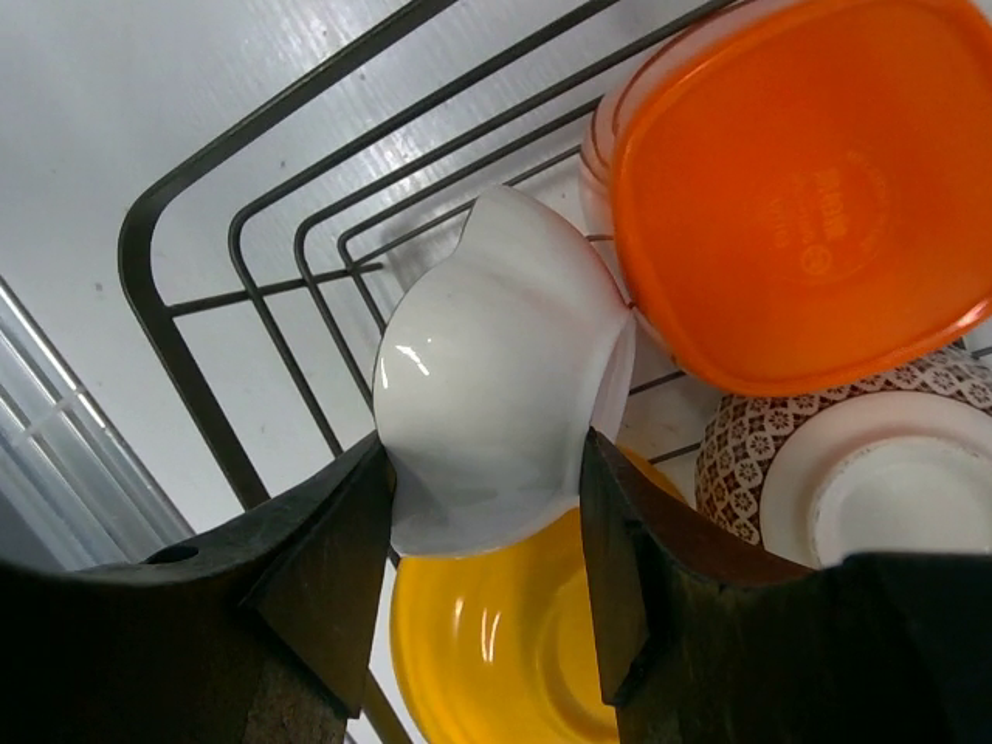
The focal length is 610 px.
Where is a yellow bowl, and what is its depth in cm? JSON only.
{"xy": [493, 647], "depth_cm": 17.8}
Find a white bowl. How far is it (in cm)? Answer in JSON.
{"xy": [507, 349], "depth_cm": 13.0}
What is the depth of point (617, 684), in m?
0.092
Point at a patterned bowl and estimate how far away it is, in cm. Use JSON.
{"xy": [876, 464], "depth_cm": 16.2}
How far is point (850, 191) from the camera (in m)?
0.131
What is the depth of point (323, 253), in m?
0.265
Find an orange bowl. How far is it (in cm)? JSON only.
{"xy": [800, 179], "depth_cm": 13.2}
